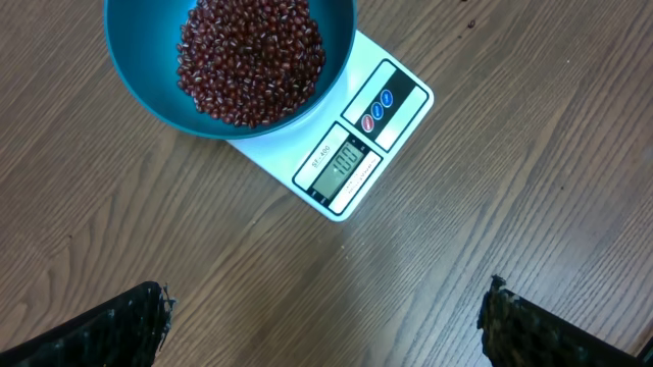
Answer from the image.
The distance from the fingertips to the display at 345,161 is 212 millimetres.
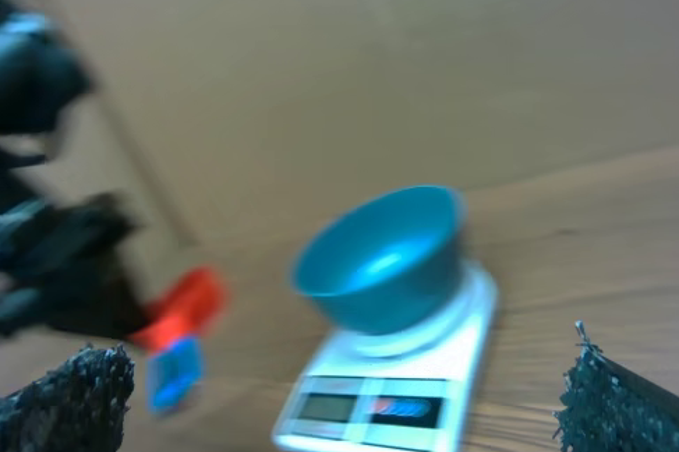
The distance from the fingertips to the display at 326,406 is 304 millimetres.
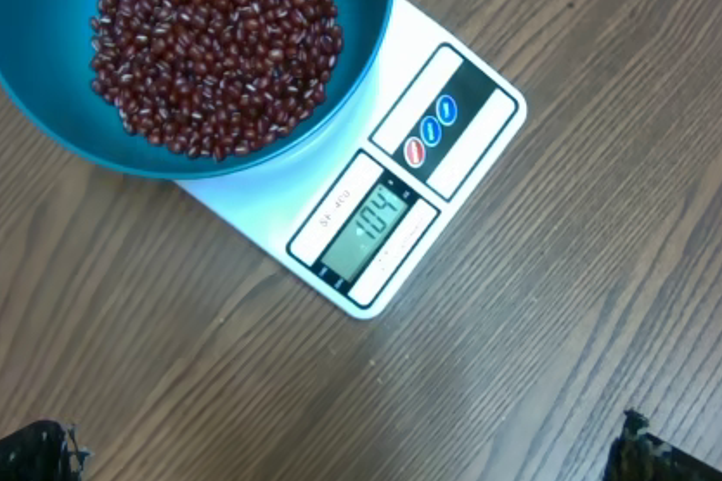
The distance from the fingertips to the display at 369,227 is 211 millimetres.
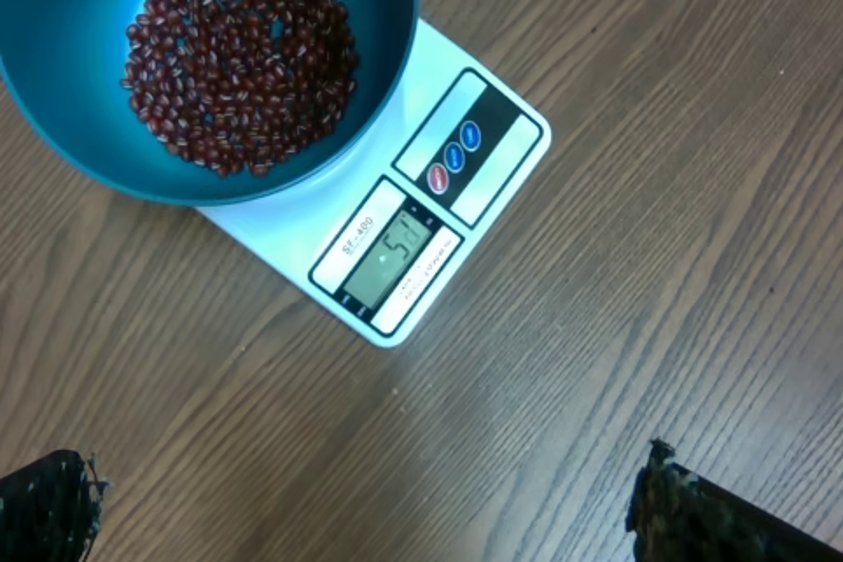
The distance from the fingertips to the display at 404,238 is 214 millimetres.
